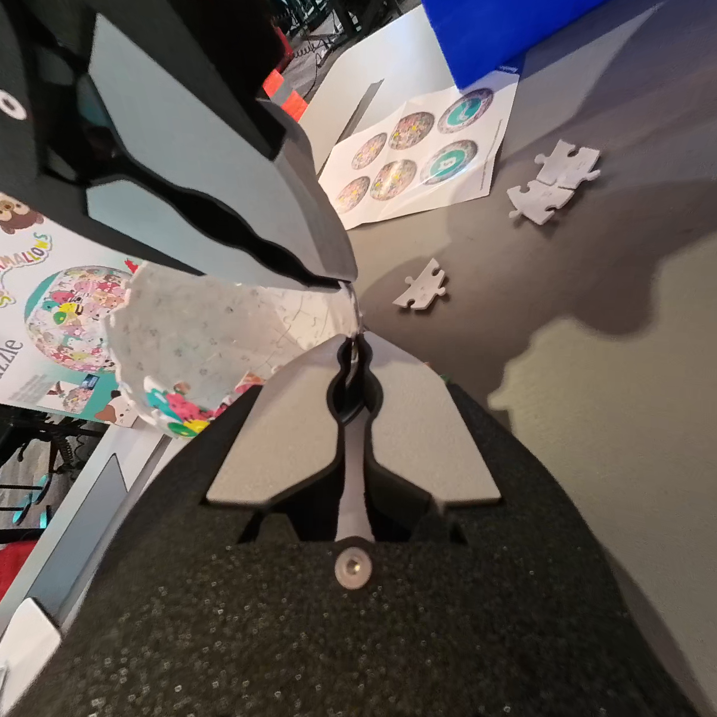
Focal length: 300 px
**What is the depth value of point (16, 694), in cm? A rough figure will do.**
Somewhere near 28cm.

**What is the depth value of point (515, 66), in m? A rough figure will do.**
Estimated at 0.24m.

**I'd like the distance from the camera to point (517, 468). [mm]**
69mm or so.

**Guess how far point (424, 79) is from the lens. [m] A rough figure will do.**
Its depth is about 0.31m.

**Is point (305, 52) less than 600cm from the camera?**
yes

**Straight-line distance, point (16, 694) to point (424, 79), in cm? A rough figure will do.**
It's about 71cm.

